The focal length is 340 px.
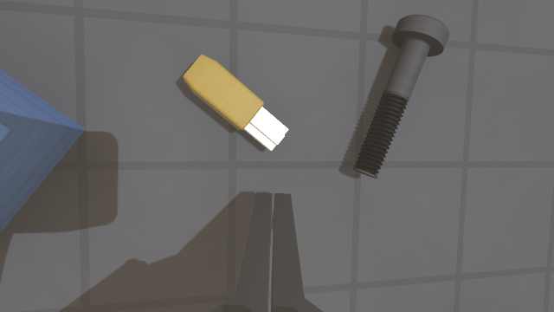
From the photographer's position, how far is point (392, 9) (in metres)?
0.160

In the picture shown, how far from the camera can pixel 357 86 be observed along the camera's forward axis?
0.521 feet

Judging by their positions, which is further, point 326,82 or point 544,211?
point 544,211

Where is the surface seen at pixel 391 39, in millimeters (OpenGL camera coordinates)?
(53, 53, -156)

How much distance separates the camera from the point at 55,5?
130 mm

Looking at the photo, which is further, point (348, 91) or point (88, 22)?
point (348, 91)

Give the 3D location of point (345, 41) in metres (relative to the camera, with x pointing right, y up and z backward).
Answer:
(0.032, 0.053, -0.156)

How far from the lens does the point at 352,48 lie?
0.515 ft

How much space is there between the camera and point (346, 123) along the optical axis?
0.159 m

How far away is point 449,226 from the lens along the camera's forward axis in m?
0.176

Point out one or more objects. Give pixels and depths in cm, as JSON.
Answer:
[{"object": "plug", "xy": [234, 101], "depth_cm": 13.3}, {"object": "bolt", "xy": [400, 85], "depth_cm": 14.5}]

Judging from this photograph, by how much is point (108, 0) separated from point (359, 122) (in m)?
0.118

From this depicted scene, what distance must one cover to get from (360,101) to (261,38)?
54 mm

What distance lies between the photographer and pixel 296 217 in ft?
0.516

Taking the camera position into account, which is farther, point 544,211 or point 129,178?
point 544,211

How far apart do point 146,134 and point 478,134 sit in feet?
0.530

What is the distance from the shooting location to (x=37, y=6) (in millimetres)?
128

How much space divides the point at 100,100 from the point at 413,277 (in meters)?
0.168
